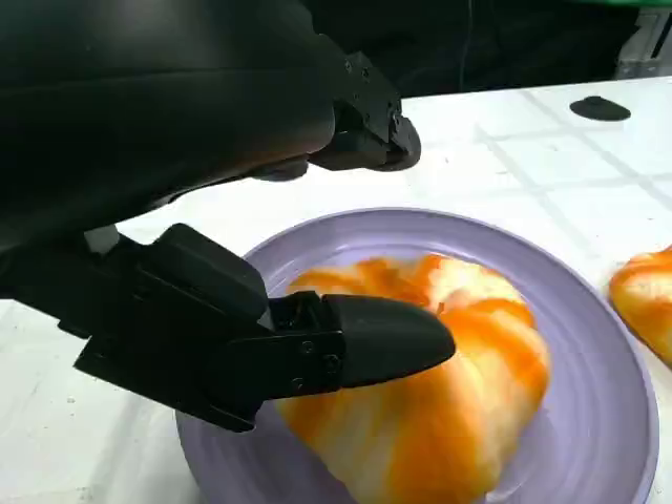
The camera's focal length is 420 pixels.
| measured depth of the surface at column 605, row 218 | 0.292 metres |
| can see the plate | 1 |
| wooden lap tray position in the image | not in the image |
| camera-to-surface at column 546, row 20 distance | 0.633 metres |
